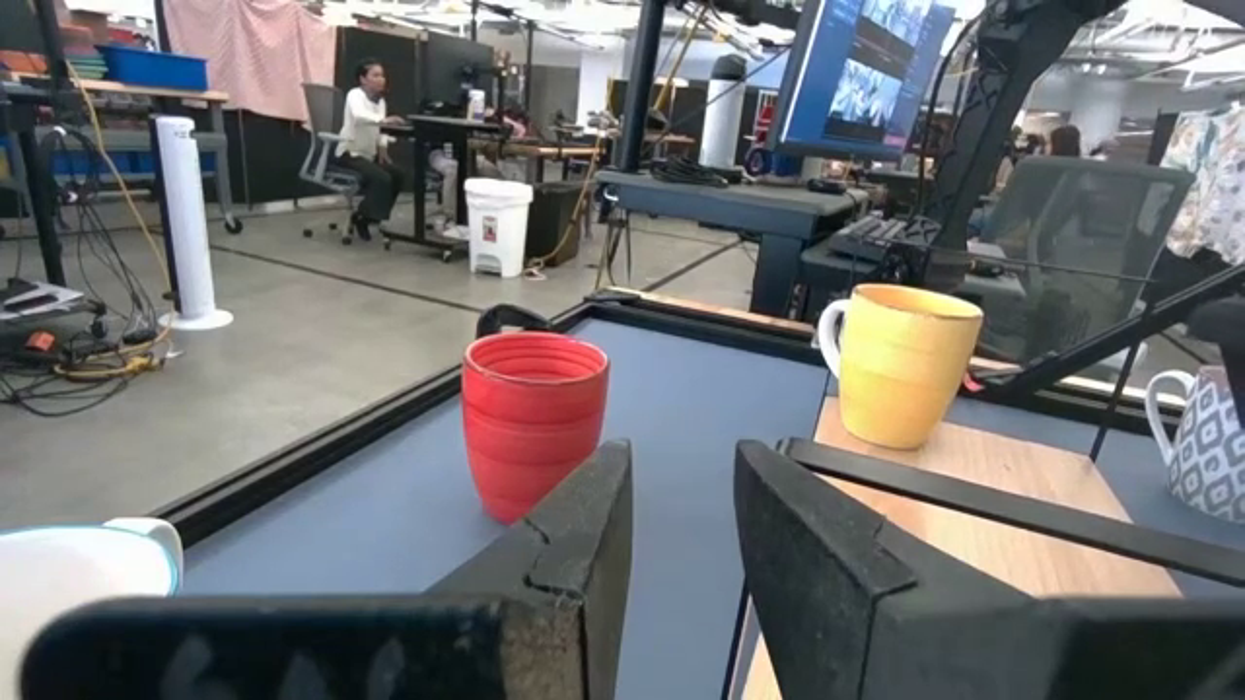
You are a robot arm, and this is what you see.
Operator: Find the true width of the yellow mug at pixel [901, 350]. Report lengths in cm. Just the number.
Robot: 11.0
Operator: i need the depth for the red mug at pixel [512, 426]
Report lengths in cm. Just the number.
Robot: 35.9
Operator: Pick the nearer of the grey-patterned mug at pixel [1203, 457] and the yellow mug at pixel [901, 350].
Robot: yellow mug
